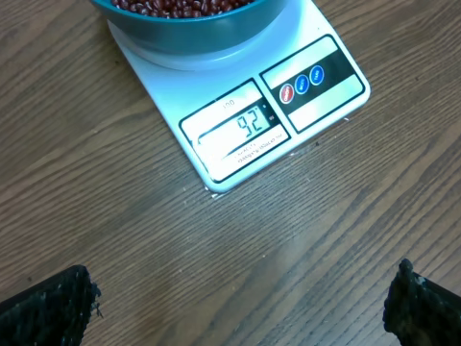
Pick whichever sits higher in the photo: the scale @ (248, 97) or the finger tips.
The scale @ (248, 97)
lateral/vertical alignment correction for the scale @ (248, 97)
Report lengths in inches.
Right: 0.1 inches / up: 0.8 inches
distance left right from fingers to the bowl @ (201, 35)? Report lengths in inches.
Left: 1.0 inches
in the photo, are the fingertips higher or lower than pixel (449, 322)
Higher
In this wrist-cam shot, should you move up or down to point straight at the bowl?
Up
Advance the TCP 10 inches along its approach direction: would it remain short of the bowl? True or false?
False
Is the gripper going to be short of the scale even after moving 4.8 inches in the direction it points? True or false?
True
